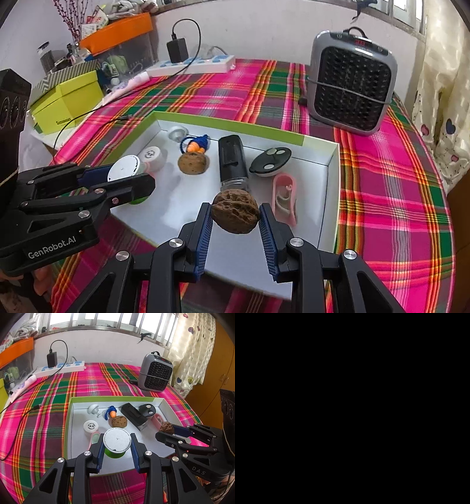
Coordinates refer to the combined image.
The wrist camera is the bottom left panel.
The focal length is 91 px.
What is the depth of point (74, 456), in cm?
12.4
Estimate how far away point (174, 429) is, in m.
0.15
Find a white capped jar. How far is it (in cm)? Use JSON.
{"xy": [90, 426], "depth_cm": 14.9}
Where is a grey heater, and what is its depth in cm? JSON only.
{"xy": [155, 373], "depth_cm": 25.1}
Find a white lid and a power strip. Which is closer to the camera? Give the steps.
White lid: pixel (117, 439), depth ≈ 10.4 cm
Power strip: pixel (73, 367), depth ≈ 30.6 cm
Comparison: 10.4 < 30.6
Answer: white lid
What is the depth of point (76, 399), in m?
0.17
